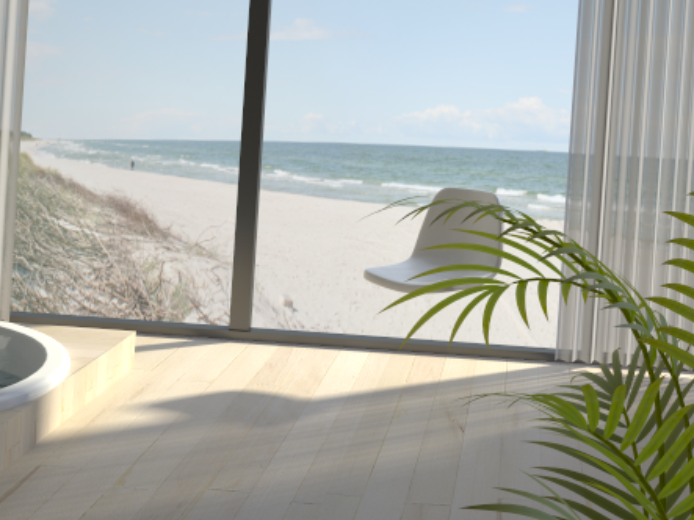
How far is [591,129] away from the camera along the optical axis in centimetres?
518

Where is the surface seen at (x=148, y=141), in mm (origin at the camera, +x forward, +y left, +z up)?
(15428, 2162, 1302)

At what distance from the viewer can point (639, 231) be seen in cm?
521

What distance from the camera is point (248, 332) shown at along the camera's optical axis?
5531 mm

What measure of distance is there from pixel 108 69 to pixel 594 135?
10719 millimetres

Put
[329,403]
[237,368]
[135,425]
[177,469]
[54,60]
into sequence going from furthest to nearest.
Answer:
[54,60] > [237,368] > [329,403] > [135,425] > [177,469]

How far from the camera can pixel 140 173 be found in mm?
15465

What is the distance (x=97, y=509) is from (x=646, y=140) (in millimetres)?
2557

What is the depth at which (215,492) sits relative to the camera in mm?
3746

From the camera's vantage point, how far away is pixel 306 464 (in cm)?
401

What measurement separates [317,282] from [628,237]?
10.8 meters

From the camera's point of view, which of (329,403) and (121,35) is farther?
(121,35)

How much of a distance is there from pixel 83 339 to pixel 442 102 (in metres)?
11.0

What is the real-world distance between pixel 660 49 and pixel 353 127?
35.0 ft

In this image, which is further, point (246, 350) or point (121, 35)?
point (121, 35)

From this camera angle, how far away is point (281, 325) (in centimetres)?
1597

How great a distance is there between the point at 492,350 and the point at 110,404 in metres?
1.56

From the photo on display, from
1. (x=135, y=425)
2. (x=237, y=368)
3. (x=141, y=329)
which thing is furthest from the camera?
(x=141, y=329)

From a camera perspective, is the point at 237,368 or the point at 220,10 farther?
the point at 220,10

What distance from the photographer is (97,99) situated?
15.2m

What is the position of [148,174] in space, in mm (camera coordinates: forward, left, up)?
(15485, 2161, 947)

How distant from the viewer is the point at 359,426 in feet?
14.5

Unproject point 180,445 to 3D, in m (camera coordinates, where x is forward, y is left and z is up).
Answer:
(4.14, 0.47, -0.52)
